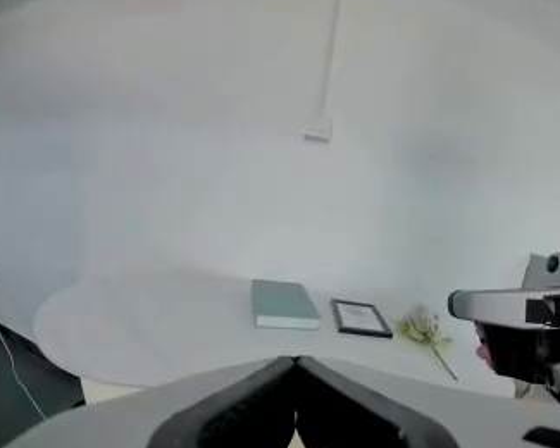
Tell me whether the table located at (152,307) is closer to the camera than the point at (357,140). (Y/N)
Y
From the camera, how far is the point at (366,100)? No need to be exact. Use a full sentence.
The point at (366,100) has a depth from the camera of 87 centimetres.
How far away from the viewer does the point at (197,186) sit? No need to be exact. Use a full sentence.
The range from the camera to the point at (197,186) is 94 centimetres.
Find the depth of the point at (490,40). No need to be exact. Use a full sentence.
The estimated depth of the point at (490,40) from the camera is 79 centimetres.
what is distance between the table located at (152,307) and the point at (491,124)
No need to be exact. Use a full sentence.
The straight-line distance between the table located at (152,307) and the point at (491,124) is 135 centimetres.
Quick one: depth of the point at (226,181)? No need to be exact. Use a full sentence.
Measured from the camera, the point at (226,181) is 93 centimetres away.
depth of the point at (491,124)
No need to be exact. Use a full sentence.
Along the camera's viewing axis, the point at (491,124) is 83 centimetres out.
